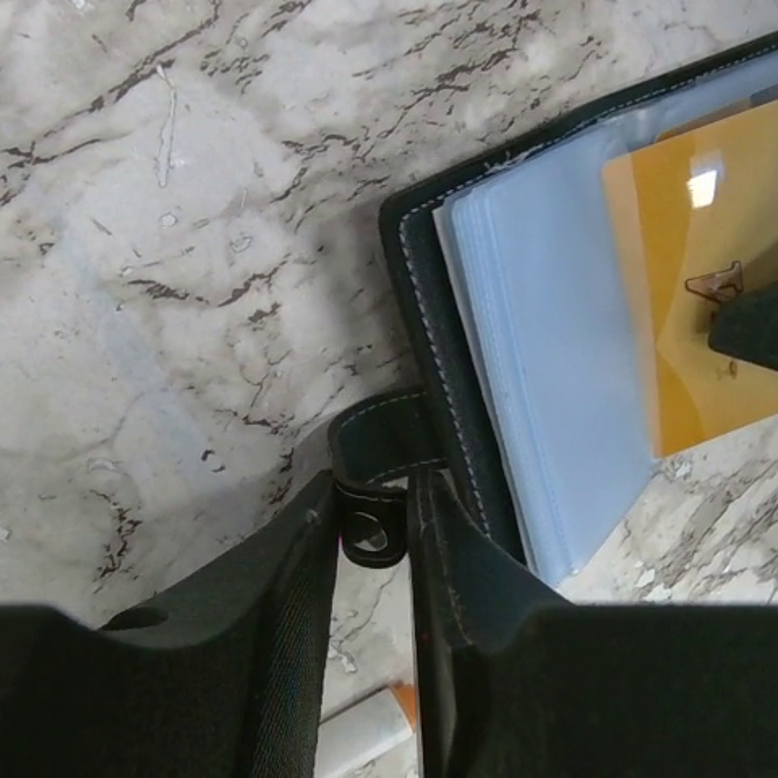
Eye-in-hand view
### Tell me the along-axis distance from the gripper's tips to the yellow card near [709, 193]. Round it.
7 centimetres from the fingertips.

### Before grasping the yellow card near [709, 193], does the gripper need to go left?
nope

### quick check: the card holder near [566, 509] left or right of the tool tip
Should be right.

